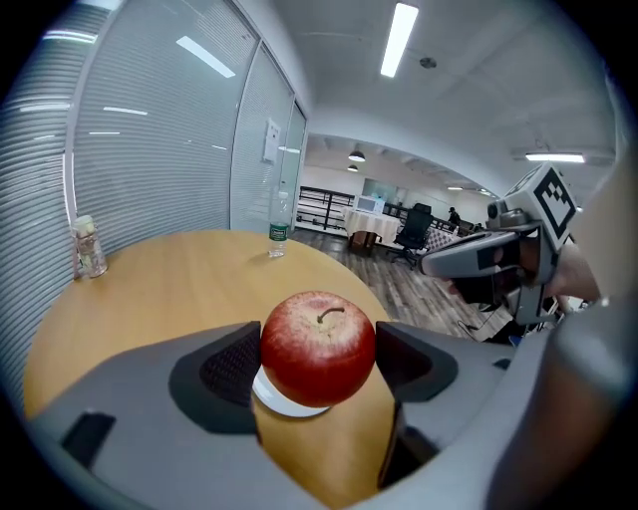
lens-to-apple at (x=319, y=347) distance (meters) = 0.06
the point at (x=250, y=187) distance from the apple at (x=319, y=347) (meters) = 1.65
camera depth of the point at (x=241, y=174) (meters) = 1.17
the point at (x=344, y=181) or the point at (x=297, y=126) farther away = point at (x=344, y=181)
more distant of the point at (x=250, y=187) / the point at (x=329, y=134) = point at (x=329, y=134)
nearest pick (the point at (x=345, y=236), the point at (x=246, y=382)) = point at (x=246, y=382)
